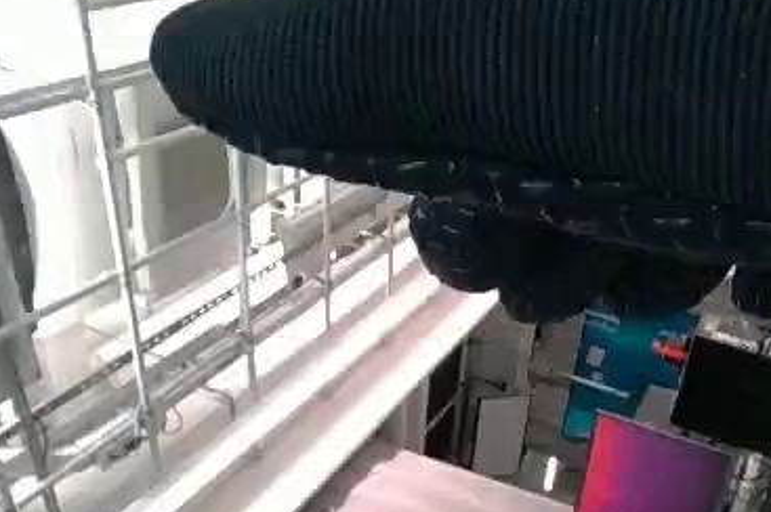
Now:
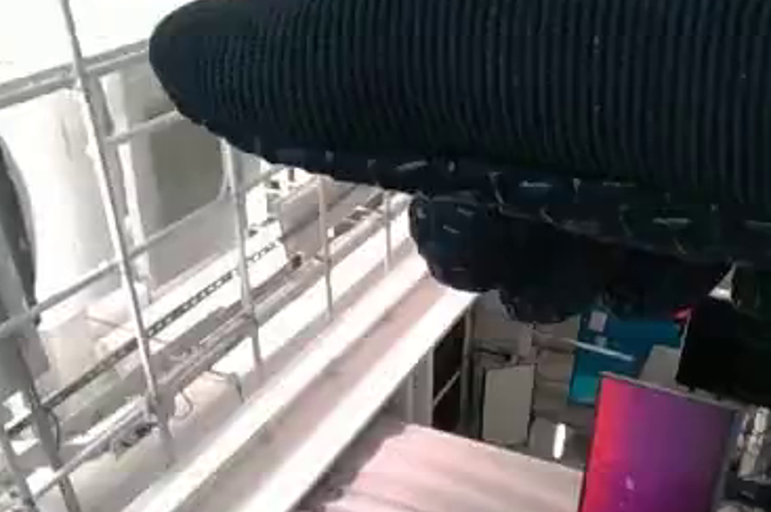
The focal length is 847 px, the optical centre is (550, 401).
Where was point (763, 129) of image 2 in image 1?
on the gripper
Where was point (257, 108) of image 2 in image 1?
on the gripper
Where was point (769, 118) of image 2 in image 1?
on the gripper
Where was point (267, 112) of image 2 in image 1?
on the gripper
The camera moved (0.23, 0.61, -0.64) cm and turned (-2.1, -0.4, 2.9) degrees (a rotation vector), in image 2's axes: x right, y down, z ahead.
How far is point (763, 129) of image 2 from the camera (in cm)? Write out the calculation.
Same point in image 1: it moves with the camera, so can't triangulate
Depth ≈ 6.9 cm
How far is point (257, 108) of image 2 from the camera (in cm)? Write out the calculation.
Same point in image 1: it moves with the camera, so can't triangulate
Depth ≈ 8.4 cm
